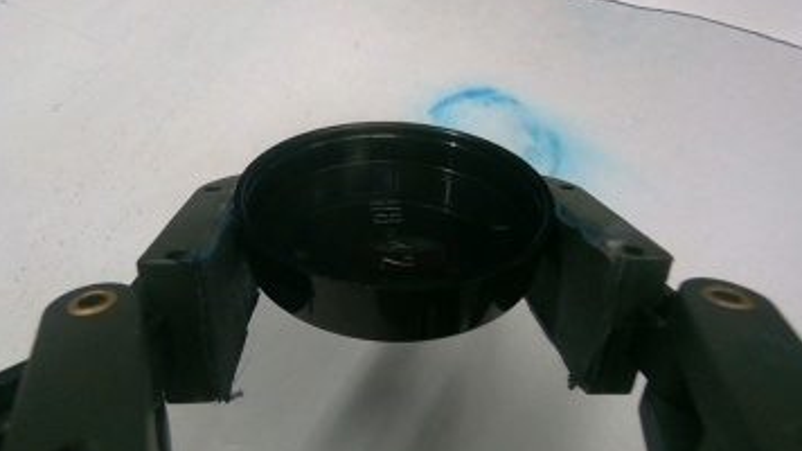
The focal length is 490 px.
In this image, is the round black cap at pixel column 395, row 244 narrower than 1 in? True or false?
false

